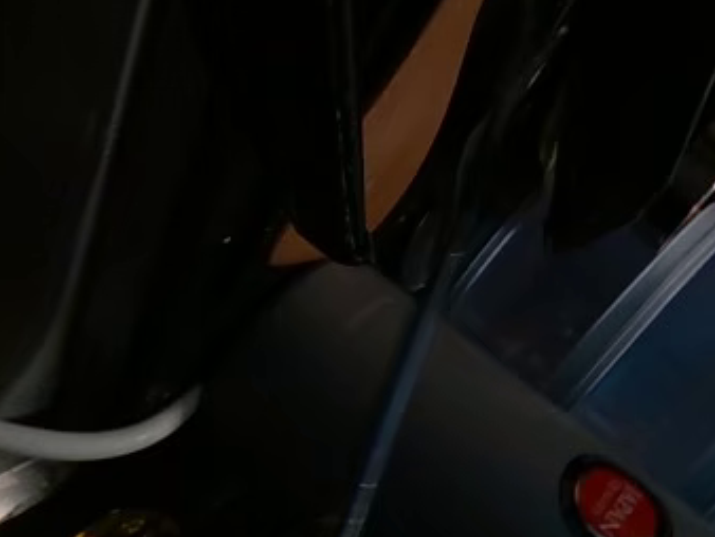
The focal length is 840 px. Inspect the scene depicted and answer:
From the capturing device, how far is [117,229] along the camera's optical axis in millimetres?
288

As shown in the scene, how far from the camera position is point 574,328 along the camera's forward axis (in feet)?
1.68

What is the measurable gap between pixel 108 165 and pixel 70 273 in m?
0.05

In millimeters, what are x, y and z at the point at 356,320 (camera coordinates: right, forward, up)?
(0, 352, -22)

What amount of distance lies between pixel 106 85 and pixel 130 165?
2.6cm

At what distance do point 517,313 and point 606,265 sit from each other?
0.06 meters

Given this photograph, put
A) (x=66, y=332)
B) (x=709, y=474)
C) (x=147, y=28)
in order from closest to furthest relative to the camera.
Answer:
(x=147, y=28) → (x=66, y=332) → (x=709, y=474)

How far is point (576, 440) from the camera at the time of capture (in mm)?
341

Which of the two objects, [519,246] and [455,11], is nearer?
[455,11]

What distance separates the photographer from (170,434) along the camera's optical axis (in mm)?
372

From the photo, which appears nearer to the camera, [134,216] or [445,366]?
[134,216]

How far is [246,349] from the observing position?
13.61 inches

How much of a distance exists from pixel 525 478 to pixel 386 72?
16.0 centimetres

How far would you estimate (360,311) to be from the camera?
0.35 meters

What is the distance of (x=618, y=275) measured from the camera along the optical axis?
1.665ft

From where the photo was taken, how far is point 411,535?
0.32 m

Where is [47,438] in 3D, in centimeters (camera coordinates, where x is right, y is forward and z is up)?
(-11.4, 31.0, -6.3)

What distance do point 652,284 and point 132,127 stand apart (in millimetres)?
347

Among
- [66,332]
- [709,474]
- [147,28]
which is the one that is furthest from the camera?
[709,474]

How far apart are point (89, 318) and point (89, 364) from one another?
0.072ft

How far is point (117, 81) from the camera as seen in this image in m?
0.26

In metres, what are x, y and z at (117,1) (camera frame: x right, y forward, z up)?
(-0.067, 0.249, 0.075)

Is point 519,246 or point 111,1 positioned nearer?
point 111,1
